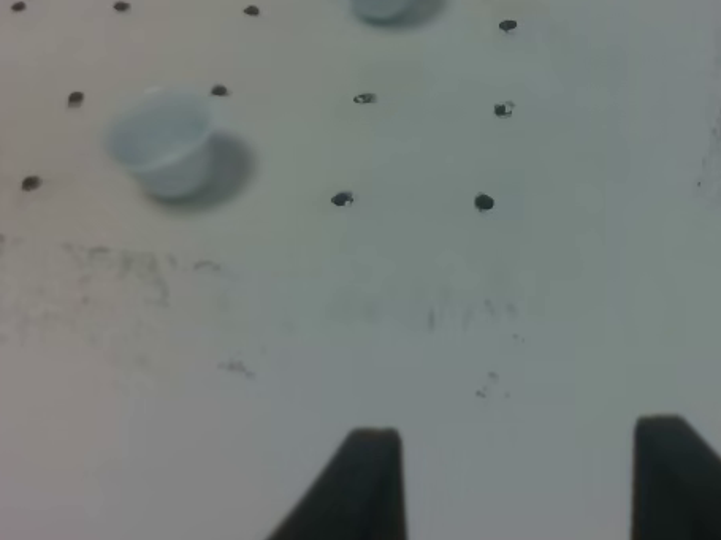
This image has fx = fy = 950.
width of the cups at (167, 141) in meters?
About 0.050 meters.
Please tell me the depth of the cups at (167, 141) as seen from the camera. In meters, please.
About 0.484 meters.
